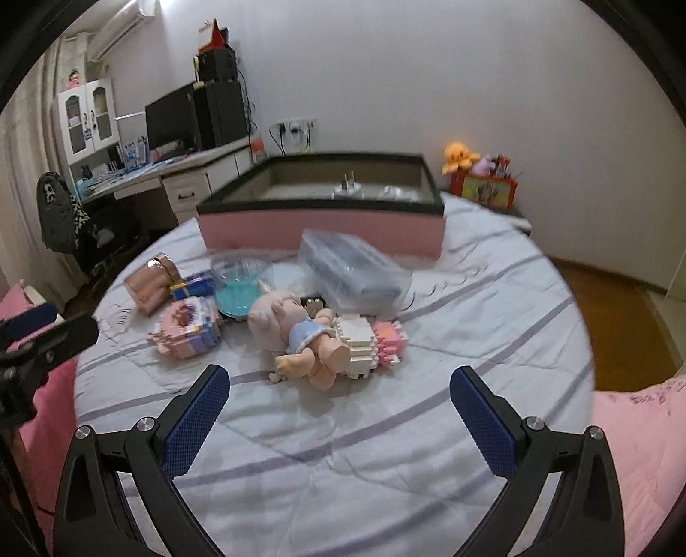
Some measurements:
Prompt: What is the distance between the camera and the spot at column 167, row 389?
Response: 14.7 centimeters.

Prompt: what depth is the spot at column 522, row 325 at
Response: 16.9 centimeters.

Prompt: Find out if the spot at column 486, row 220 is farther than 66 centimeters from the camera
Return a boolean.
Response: False

